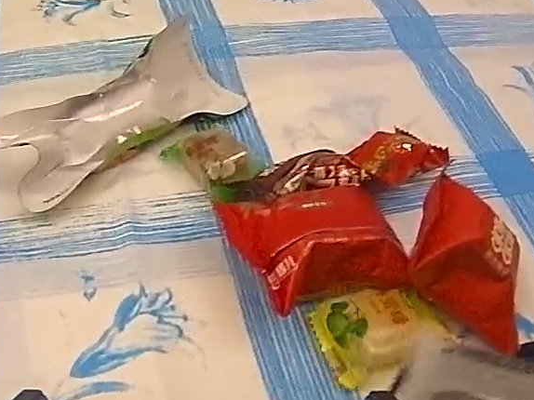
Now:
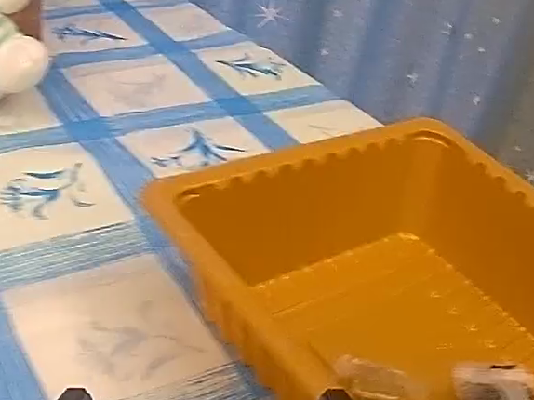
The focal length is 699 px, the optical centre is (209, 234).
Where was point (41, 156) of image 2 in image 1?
out of view
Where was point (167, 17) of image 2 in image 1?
out of view
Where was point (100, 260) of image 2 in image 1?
out of view
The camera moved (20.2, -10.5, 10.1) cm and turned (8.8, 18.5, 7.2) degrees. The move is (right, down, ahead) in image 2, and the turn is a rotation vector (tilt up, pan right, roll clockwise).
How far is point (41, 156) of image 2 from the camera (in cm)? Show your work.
Match in image 1: out of view, so can't triangulate
Estimated depth ≈ 42.7 cm
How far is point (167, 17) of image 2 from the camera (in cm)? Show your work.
Match in image 1: out of view, so can't triangulate
Estimated depth ≈ 64.6 cm
